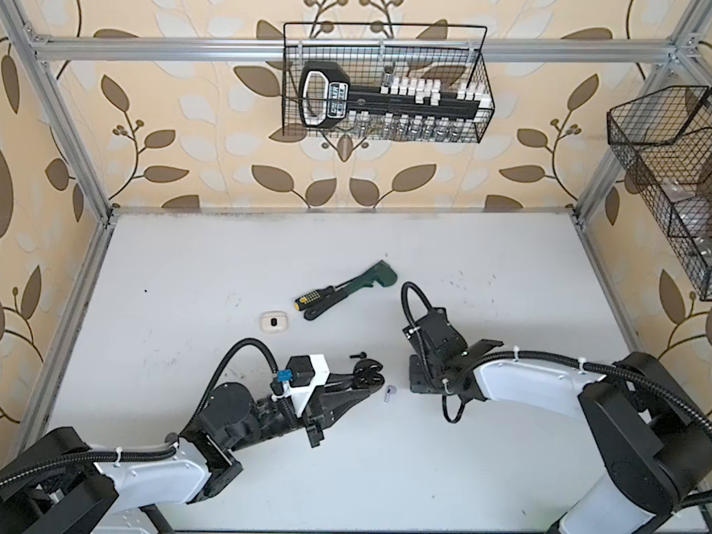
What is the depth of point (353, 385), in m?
0.707
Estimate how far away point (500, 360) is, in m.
0.637
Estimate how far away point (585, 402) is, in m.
0.485
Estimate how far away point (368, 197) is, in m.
1.229
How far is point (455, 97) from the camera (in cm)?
84.1
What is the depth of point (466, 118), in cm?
86.8
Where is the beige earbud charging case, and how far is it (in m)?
(270, 322), 1.004 m
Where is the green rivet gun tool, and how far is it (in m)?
(314, 303), 1.041 m
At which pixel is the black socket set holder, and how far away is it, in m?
(327, 97), 0.849 m
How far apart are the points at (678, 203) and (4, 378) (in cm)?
110.4
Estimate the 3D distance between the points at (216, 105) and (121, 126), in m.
0.220
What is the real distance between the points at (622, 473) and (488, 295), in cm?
62.2
